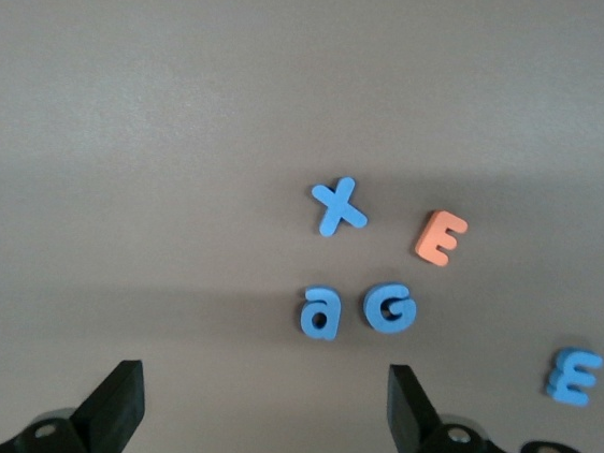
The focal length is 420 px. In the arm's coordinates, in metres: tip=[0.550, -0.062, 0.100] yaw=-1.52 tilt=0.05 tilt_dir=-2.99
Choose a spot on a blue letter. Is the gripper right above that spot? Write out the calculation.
Blue letter: at (386, 296)
Spot straight below the gripper: (275, 299)
Gap right in the picture ~ 0.070 m
Gap up in the picture ~ 0.002 m
Picture right, in the arm's axes = (cos(yaw), sin(yaw)) = (cos(-1.52), sin(-1.52)) = (0.051, -0.999)
Picture up, in the arm's axes = (-sin(yaw), cos(yaw)) = (0.999, 0.051)
Move = gap right * picture right + gap up * picture up = 0.070 * (0.051, -0.999) + 0.002 * (0.999, 0.051) = (0.006, -0.070) m
Goal = tip + move = (0.550, -0.062) + (0.006, -0.070) = (0.556, -0.132) m
Length of the move = sqrt(0.006**2 + (-0.070)**2) = 0.070 m
Lined up (within 0.02 m)? 0.070 >= 0.02, so no
